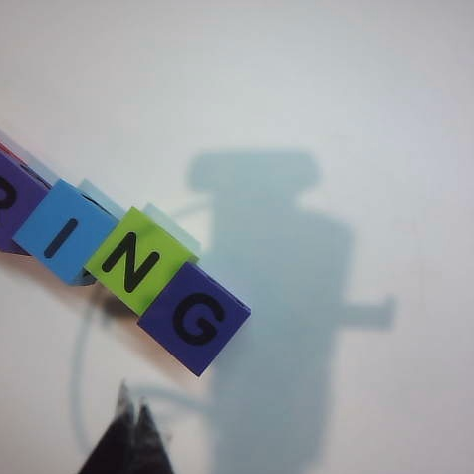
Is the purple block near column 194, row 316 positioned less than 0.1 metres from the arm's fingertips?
no
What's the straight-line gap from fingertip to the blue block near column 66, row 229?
About 0.21 metres straight-line.
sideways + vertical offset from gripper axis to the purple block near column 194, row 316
Go 0.02 metres right and 0.10 metres down.
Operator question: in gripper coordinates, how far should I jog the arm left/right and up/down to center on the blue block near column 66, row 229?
Move 0.07 metres left and 0.07 metres down.
